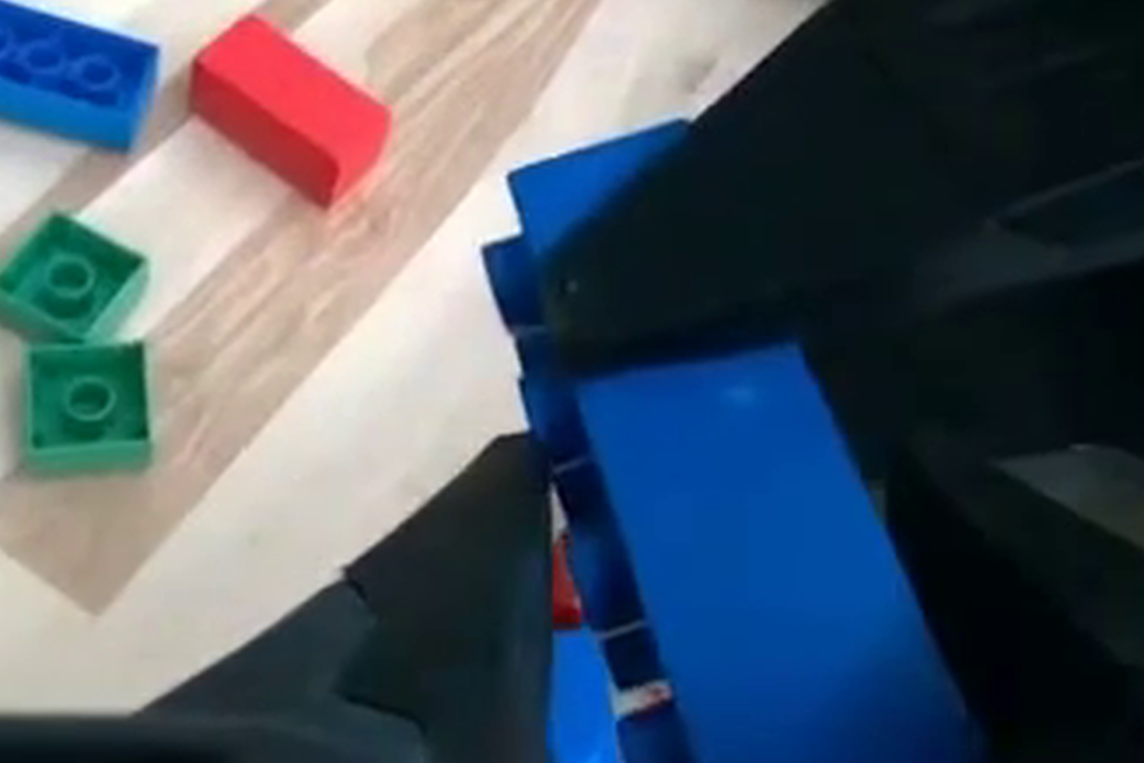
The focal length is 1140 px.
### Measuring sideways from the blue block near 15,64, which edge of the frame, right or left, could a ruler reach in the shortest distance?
left

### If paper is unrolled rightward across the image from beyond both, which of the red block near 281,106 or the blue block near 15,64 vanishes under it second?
the red block

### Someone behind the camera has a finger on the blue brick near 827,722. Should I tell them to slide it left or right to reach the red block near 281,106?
left

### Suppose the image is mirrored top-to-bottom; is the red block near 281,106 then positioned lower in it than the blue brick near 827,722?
yes

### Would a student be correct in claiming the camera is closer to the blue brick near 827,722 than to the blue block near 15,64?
yes

